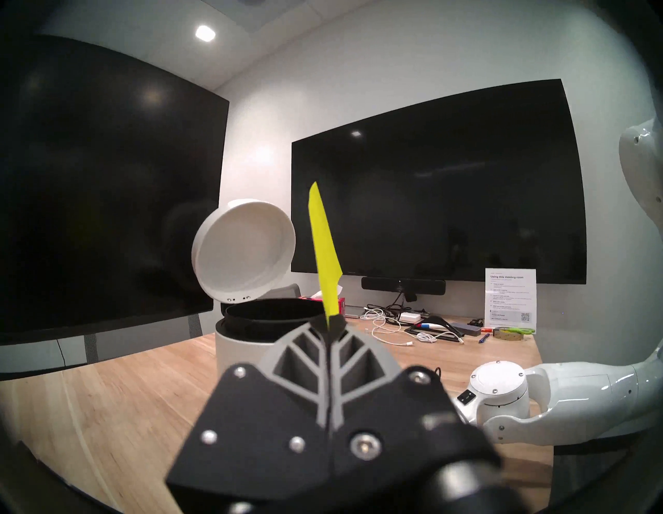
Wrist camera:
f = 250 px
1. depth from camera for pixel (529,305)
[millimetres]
around 983mm
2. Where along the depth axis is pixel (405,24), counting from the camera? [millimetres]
around 1434mm
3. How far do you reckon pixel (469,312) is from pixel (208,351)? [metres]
around 1.231m
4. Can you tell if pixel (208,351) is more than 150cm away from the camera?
no
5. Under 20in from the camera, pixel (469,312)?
no
